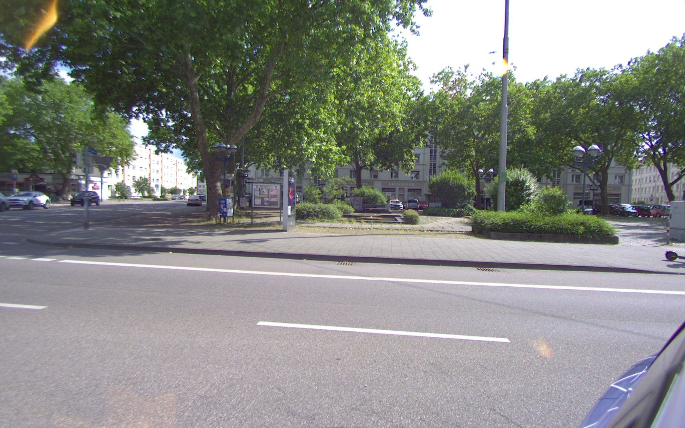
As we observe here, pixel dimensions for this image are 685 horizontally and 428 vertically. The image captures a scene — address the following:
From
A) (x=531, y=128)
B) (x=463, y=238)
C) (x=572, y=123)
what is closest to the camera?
(x=463, y=238)

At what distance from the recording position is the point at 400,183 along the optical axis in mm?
66035

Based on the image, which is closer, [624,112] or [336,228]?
[336,228]

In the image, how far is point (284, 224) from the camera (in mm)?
14047

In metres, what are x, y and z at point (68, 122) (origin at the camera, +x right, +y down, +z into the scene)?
(-35.37, -11.11, 46.49)

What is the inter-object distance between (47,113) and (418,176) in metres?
57.5

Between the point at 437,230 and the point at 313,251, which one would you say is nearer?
the point at 313,251

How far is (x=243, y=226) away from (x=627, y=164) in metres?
71.2

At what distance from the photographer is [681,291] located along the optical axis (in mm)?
6547

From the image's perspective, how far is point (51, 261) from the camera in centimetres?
809

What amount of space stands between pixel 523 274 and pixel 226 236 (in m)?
9.23

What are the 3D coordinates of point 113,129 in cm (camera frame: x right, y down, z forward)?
(-3175, -1097, 5007)

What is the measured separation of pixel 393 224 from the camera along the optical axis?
59.0ft

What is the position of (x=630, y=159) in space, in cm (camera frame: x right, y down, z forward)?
(4169, -692, 5051)

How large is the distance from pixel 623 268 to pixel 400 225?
31.9ft

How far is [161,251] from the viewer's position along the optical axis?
1017cm

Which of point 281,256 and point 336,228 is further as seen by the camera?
point 336,228

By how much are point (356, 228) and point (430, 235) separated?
4.26m

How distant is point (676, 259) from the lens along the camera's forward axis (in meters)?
9.90

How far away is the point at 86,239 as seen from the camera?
11.3 meters

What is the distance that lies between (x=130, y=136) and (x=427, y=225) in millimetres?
56411

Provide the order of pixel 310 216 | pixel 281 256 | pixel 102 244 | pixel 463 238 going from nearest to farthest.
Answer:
pixel 281 256 → pixel 102 244 → pixel 463 238 → pixel 310 216

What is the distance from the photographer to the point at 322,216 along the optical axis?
19993mm
